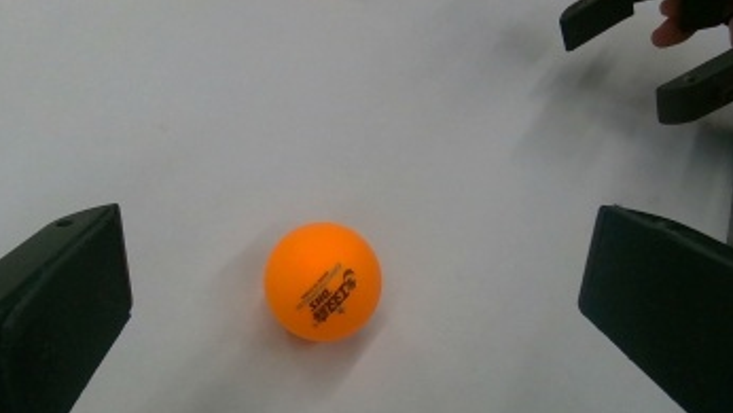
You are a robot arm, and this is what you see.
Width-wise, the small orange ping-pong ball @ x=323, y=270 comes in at 4 centimetres.
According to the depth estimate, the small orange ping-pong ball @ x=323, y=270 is 14 centimetres from the camera.
